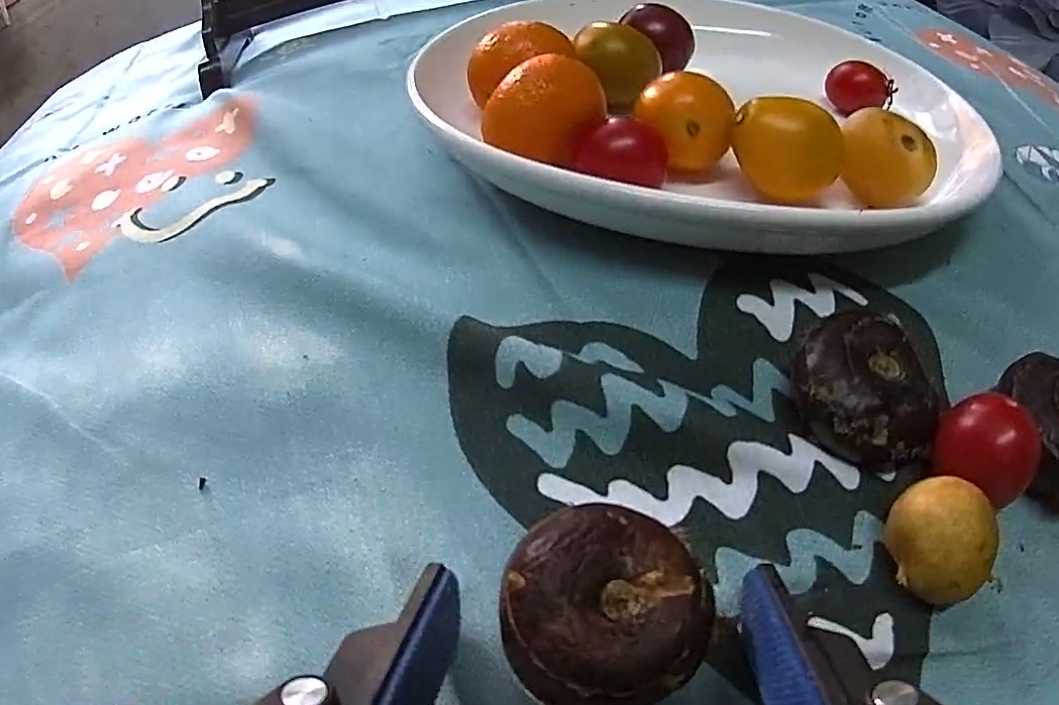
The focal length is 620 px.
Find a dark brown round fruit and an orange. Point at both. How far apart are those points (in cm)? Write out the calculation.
Dark brown round fruit: pixel (606, 606), depth ≈ 10.8 cm
Orange: pixel (549, 97), depth ≈ 18.1 cm
Gap in the image plane ≈ 13.8 cm
Depth gap = 18.1 - 10.8 = 7.3 cm
Total distance = √(gap in the image plane² + depth gap²) = √(13.8² + 7.3²) = 15.6 cm
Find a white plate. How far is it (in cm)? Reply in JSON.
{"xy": [757, 51], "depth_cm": 29.9}
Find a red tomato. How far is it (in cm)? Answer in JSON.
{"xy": [987, 443], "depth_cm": 12.5}
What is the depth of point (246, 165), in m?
0.237
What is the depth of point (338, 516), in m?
0.137
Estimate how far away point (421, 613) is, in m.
0.098
